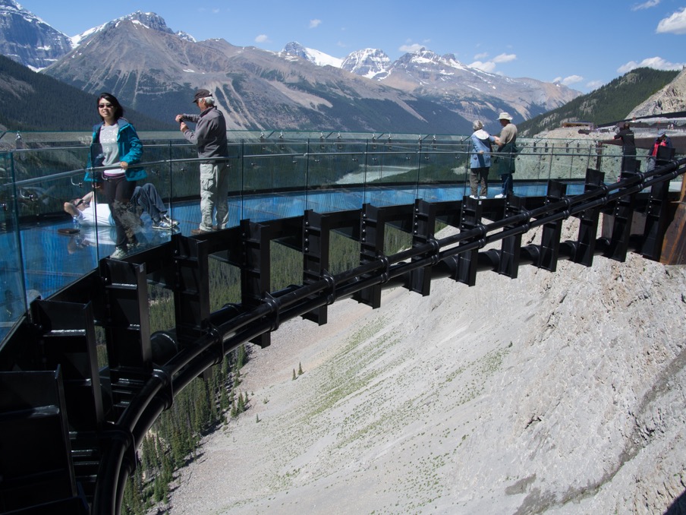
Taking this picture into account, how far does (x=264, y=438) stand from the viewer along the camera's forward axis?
56321 millimetres

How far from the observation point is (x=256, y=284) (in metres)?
9.95

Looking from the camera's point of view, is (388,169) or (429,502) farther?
(429,502)

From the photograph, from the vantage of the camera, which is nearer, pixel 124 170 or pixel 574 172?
pixel 124 170

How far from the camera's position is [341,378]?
59.3 meters

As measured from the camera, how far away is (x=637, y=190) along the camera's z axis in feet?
51.0

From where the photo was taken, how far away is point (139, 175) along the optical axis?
26.3ft

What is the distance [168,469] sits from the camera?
197 feet

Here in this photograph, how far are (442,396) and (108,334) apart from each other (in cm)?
3780

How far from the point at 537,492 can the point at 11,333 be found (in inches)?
1095

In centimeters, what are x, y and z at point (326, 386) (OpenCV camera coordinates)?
(-158, 1254, 5990)

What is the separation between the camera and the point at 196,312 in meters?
8.66

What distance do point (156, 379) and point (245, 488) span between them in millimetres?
45057

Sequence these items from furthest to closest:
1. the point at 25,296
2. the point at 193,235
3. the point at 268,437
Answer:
the point at 268,437, the point at 193,235, the point at 25,296

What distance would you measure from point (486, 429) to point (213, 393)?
47031 millimetres

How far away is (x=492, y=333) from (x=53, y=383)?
41.8m

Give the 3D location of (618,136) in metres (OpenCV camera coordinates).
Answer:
(9.67, -4.26, 21.34)

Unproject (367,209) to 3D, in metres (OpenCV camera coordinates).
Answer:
(0.49, -0.95, 12.03)

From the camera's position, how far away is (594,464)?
87.9ft

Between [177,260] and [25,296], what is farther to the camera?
[177,260]

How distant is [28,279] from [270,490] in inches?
1724

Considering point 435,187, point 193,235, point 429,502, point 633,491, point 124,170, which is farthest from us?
point 429,502

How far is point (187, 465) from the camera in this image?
60493mm
